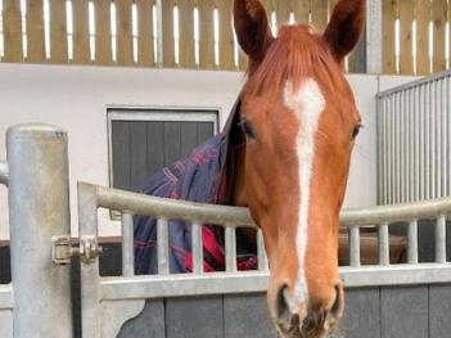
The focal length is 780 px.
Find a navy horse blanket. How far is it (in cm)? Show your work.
Pixel: (199, 189)
Endpoints: (154, 273), (238, 102)
Span in the image = √((238 - 154)² + (273 - 102)²) = 191 px
Physical span ≈ 59.5 cm
Depth = focal length × physical span / span in the image = 780 × 59.5 / 191 = 243.0 cm
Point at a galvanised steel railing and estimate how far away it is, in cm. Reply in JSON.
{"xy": [352, 275], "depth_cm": 207.6}
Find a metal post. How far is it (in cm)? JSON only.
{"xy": [37, 231], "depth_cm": 184.1}
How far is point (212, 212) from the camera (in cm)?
199.8
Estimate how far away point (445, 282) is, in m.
2.157
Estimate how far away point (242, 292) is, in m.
2.022
